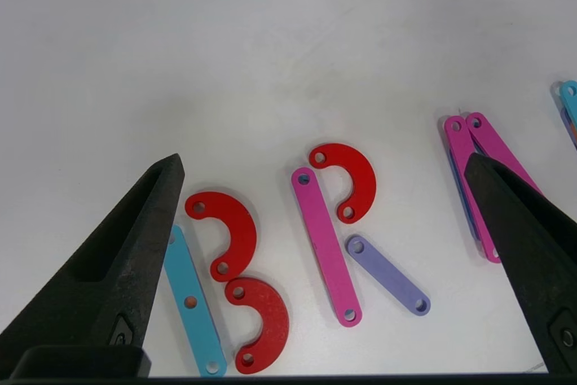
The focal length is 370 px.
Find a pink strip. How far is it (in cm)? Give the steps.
Pixel: (308, 195)
Edges: (299, 168), (353, 326)
Span in pixels = sqrt((353 - 299)^2 + (326 - 168)^2) = 167 px
True span: about 13.1 cm
Depth = focal length * true span / span in pixels = 370 * 13.1 / 167 = 29.0 cm
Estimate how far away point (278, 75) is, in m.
0.309
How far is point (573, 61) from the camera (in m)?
0.348
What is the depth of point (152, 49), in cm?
29.9
